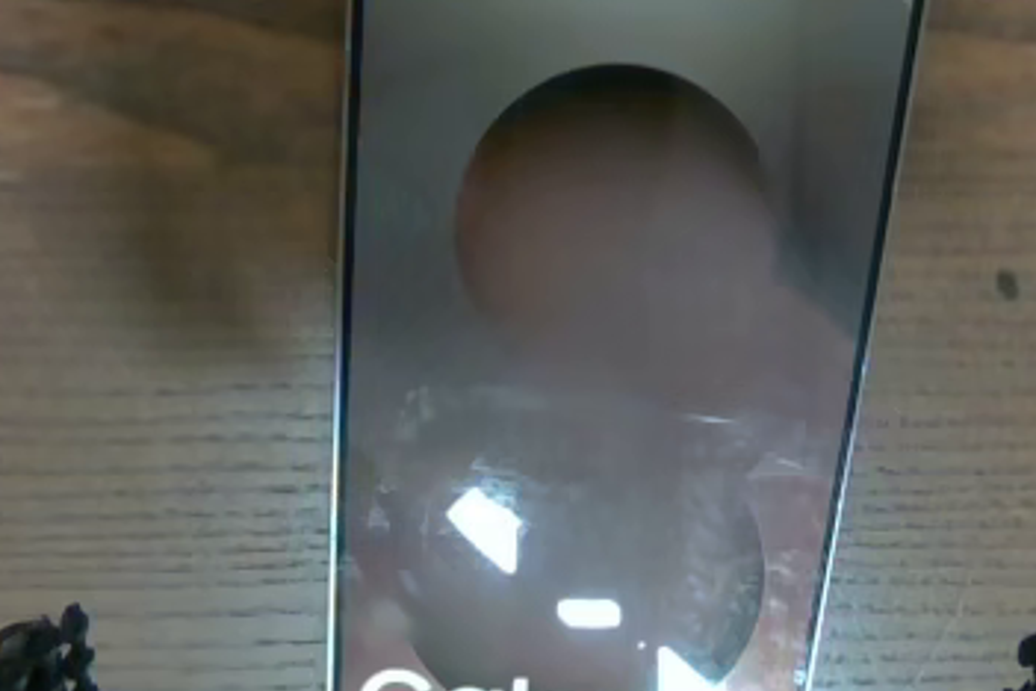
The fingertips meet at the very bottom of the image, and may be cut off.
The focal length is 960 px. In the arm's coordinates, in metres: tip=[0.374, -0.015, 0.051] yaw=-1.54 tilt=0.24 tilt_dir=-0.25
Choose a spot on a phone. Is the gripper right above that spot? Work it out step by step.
Phone: pixel (639, 1)
Going straight down, the gripper lands at: (547, 497)
Gap right in the image: about 0.012 m
Gap up in the image: about 0.071 m
Image right, in the arm's axes = (cos(yaw), sin(yaw)) = (cos(-1.54), sin(-1.54)) = (0.031, -1.000)
Image up, in the arm's axes = (-sin(yaw), cos(yaw)) = (1.000, 0.031)
Move = gap right * image right + gap up * image up = 0.012 * (0.031, -1.000) + 0.071 * (1.000, 0.031) = (0.071, -0.010) m
Goal = tip + move = (0.374, -0.015) + (0.071, -0.010) = (0.445, -0.025) m
Distance to move = sqrt(0.071^2 + (-0.010)^2) = 0.072 m
Lined up (within 0.02 m)? 0.072 >= 0.02, so no
